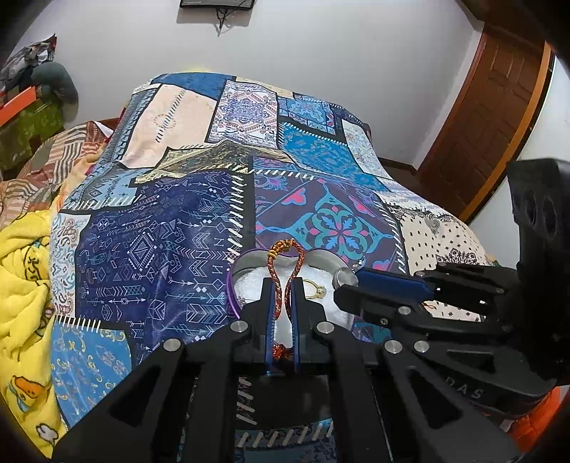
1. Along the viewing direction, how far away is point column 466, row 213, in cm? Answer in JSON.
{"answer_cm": 96}
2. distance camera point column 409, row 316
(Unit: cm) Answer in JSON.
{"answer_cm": 9}
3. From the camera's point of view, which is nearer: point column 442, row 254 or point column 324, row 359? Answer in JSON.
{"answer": "point column 324, row 359"}
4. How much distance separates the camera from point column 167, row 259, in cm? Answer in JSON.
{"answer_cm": 16}
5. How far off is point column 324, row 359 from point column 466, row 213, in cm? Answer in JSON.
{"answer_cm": 138}
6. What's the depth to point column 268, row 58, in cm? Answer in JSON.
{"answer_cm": 101}
